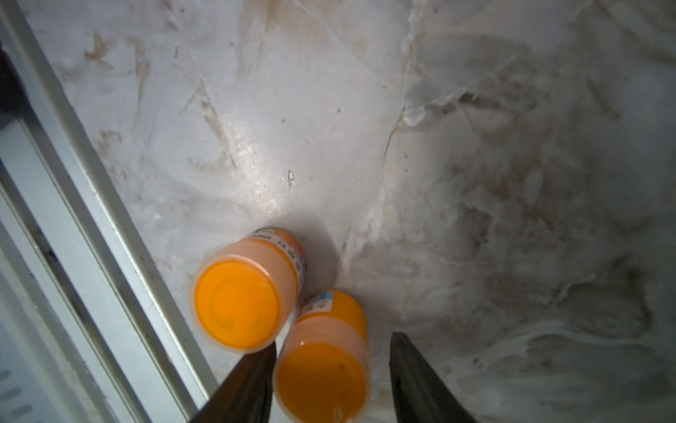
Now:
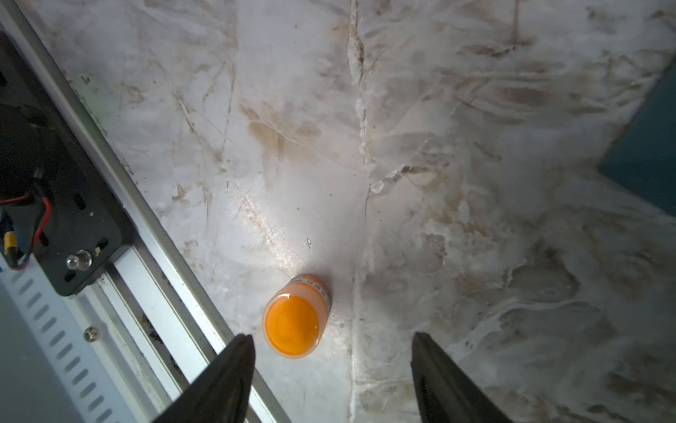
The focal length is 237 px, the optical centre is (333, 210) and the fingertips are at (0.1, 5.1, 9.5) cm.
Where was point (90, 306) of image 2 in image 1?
out of view
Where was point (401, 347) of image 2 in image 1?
[387, 346]
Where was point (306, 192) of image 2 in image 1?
[301, 98]
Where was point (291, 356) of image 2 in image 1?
[229, 344]
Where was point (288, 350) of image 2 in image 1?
[224, 339]
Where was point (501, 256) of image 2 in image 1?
[562, 263]
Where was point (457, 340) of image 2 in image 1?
[464, 354]
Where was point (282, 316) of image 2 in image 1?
[225, 287]
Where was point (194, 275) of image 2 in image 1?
[113, 185]
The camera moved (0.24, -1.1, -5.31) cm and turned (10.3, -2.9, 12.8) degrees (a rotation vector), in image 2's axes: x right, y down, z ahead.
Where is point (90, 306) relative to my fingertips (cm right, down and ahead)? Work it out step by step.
Same point in image 1: out of view, so can't triangulate
Estimated depth ≈ 17.5 cm
Right of the camera ≈ -18.0 cm
Down from the camera ≈ 6.6 cm
Offset = (right, down, depth) - fingertips = (-18.0, 6.6, 17.5) - (0.1, 5.1, 9.5) = (-18.1, 1.5, 8.0) cm
Between the fingers? no
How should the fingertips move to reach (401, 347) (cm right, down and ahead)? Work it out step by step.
Same point in image 1: (387, 346)
Lens distortion: small
Corrected for the turn = (387, 346) rotated by (-10.3, 2.9, -12.8) degrees = (446, 393)
Shift in y = 393 - 347 = 46 px
Pixels from centre = 393 - 210 = 183 px
Depth = (focal length * move down - pixels from centre * move ahead) / shift = (237 * (-1.1) - 183 * (-5.31)) / 46 = (-260.7 - (-971.73)) / 46 = 711.03 / 46 = 15.5 cm
Right of the camera ≈ 4.5 cm
Down from the camera ≈ 8.4 cm
Offset = (right, down, depth) - fingertips = (4.5, 8.4, 15.5) - (0.1, 5.1, 9.5) = (4.4, 3.3, 6.0) cm
Between the fingers? no
